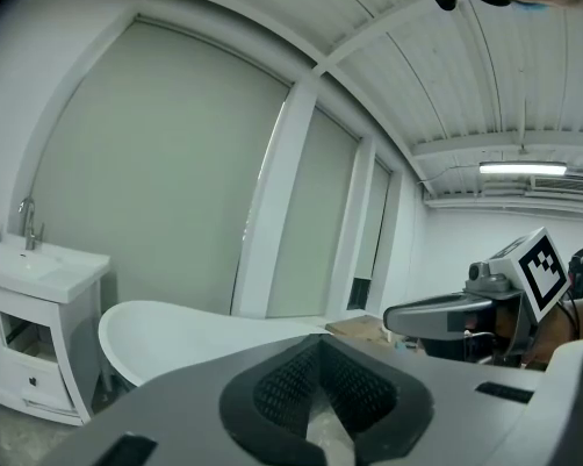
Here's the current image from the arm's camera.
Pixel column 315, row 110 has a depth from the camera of 1.6 meters.
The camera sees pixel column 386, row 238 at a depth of 2.2 meters.
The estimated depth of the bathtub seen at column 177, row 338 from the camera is 0.8 meters.
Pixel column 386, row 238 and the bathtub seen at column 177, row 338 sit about 2.5 meters from each other.
